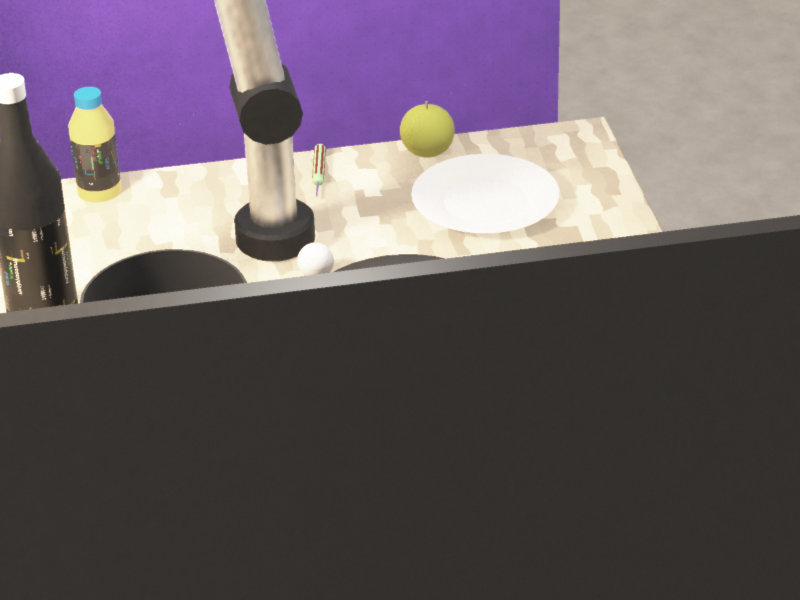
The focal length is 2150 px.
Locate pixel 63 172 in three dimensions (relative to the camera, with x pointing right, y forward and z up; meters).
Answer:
(-0.446, 2.846, 0.169)

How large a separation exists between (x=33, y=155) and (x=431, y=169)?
53.7cm

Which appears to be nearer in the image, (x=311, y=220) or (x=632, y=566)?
(x=632, y=566)

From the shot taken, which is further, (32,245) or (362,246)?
(362,246)

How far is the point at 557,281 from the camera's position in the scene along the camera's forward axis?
179.0 centimetres

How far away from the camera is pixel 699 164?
158.34 inches

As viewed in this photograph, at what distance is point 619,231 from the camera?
241.3 cm

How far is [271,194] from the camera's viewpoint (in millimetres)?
2348

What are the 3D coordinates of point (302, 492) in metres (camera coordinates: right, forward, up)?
(-0.085, 1.871, -0.168)

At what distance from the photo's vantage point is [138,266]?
7.336ft

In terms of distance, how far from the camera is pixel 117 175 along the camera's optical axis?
2490mm

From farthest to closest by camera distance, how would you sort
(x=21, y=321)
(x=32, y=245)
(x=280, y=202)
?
1. (x=280, y=202)
2. (x=32, y=245)
3. (x=21, y=321)

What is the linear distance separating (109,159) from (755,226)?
0.92 metres

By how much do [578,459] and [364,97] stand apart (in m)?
1.06

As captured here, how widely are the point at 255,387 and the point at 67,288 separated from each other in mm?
502

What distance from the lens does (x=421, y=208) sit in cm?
243.6

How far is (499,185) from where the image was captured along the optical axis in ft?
8.17
